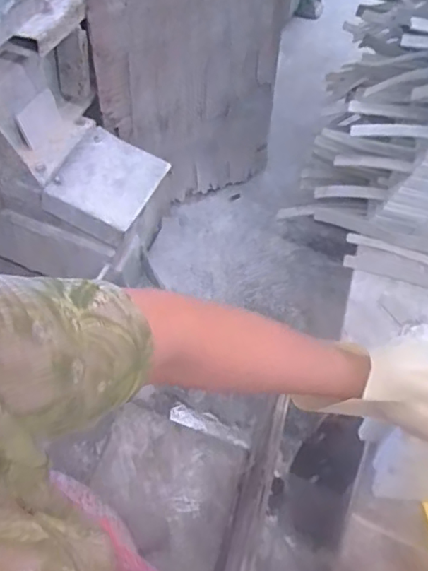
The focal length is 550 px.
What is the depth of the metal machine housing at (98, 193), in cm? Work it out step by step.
Edge pixels: (129, 143), (76, 227)
Physical span ≈ 24.3 cm
Span in the image = √((129 - 76)² + (227 - 143)²) = 99 px
Distance from the camera = focal length × physical span / span in the image = 550 × 24.3 / 99 = 135.0 cm
